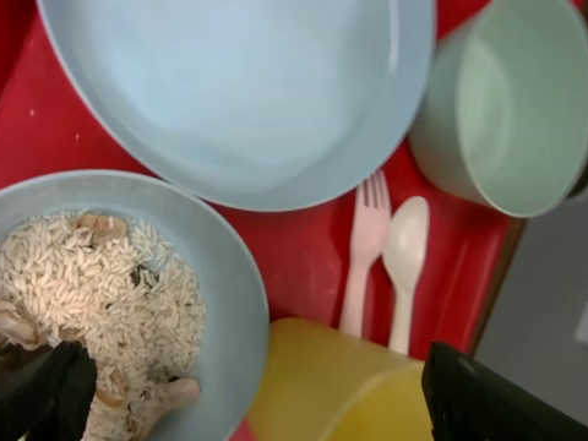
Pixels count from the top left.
Query: Can you tell how far the scrap bowl seen at (219, 262) is from the camera in centimetres? Roughly is fine. Format: JSON
Result: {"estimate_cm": 17}
Query: Can you tell how far point (16, 245) is from the camera in centimetres? Roughly is fine. Format: JSON
Result: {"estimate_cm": 14}
Query: Can you tell how far point (16, 151) is from the camera in centimetres? Roughly is fine. Format: JSON
Result: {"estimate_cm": 14}
Query: Can you tell how far point (167, 339) is from the camera in centimetres? Roughly is fine. Format: JSON
Result: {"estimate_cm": 17}
